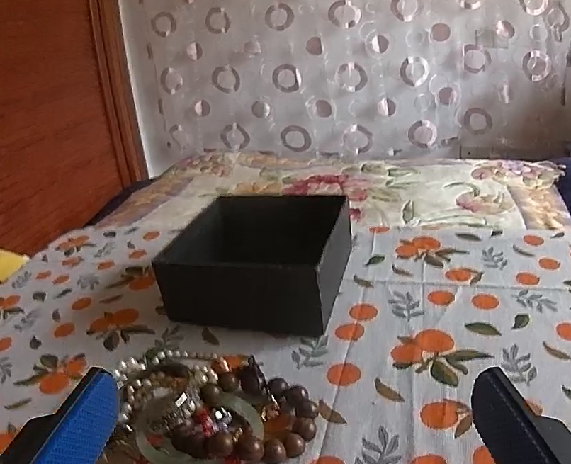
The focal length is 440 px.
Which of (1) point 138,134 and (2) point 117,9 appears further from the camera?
(1) point 138,134

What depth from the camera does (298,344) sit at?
0.29 m

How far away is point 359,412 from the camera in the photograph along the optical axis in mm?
233

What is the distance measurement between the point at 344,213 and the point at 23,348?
11.85 inches

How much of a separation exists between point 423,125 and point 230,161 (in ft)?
3.48

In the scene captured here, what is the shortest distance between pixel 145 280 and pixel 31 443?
0.34 meters

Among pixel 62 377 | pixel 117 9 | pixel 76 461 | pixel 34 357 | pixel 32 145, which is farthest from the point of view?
pixel 117 9

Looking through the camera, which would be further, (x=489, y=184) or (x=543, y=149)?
(x=543, y=149)

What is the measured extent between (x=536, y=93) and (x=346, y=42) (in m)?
0.97

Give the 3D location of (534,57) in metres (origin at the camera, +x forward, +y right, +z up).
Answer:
(1.739, 1.190, 0.856)

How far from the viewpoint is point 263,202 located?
401mm

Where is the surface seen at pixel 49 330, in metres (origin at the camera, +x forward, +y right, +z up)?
(0.341, -0.210, -0.085)

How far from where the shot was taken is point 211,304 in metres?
0.31

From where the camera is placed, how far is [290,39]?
2.03 metres

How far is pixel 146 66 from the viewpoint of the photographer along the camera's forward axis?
7.349ft

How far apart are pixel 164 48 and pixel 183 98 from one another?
0.31 meters

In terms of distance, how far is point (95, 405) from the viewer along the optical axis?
0.10 metres

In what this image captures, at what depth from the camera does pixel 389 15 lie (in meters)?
1.86

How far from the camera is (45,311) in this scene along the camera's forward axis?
1.215 ft

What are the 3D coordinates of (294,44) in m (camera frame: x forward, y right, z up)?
(2.036, 0.041, 0.931)

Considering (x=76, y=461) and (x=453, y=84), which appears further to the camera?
(x=453, y=84)

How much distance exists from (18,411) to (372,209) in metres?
1.00

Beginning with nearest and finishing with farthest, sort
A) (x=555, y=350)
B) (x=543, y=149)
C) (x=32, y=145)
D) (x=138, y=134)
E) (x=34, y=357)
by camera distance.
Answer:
1. (x=555, y=350)
2. (x=34, y=357)
3. (x=32, y=145)
4. (x=543, y=149)
5. (x=138, y=134)
